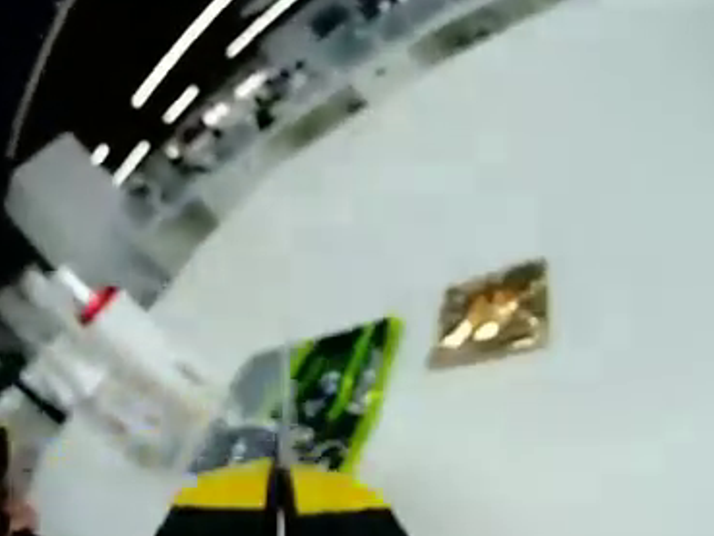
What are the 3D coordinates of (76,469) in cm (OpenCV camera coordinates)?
(-34.4, 25.7, 38.4)

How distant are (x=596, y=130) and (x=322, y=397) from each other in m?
0.27

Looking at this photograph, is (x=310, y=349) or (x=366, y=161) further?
(x=366, y=161)

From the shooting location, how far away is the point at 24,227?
148.14 inches

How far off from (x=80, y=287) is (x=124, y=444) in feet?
0.49

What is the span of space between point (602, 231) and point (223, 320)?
388 mm

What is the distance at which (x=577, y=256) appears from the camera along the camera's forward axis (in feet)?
0.64

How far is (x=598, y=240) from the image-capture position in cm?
19.1

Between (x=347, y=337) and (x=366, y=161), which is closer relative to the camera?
(x=347, y=337)

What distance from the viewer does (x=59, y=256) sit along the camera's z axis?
390.9 cm

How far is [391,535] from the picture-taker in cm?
7.4

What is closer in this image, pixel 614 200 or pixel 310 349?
pixel 614 200

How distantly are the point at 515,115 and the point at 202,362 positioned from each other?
0.41 meters

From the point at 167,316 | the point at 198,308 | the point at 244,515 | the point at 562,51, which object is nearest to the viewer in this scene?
the point at 244,515

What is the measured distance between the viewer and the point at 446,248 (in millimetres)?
279

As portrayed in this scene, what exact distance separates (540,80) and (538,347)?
0.36 metres

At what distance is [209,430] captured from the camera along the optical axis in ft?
0.91

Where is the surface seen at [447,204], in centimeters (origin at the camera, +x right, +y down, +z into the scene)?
(7.4, -5.1, 32.6)

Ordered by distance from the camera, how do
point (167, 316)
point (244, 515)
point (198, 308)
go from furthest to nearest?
1. point (167, 316)
2. point (198, 308)
3. point (244, 515)

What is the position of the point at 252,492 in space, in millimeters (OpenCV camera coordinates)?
(-23, 54, 86)

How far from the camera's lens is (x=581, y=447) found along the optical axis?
122mm

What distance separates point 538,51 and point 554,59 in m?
0.07

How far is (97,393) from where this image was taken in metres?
0.24
